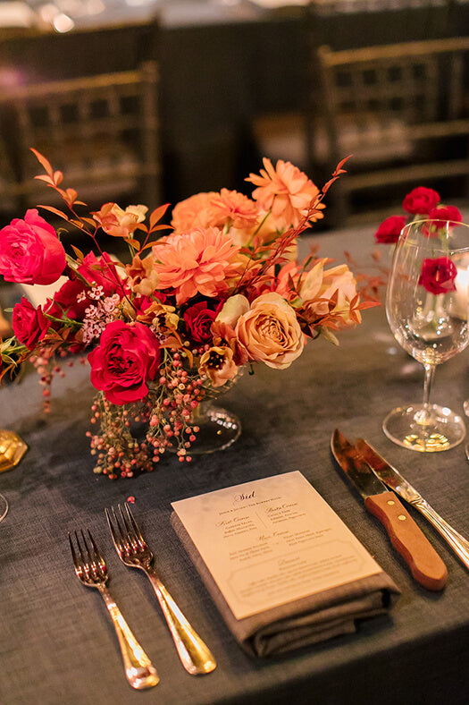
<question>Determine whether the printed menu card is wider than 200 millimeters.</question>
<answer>no</answer>
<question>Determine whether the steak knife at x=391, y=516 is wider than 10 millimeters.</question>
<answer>yes</answer>
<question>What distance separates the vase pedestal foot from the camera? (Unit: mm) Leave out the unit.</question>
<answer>975</answer>
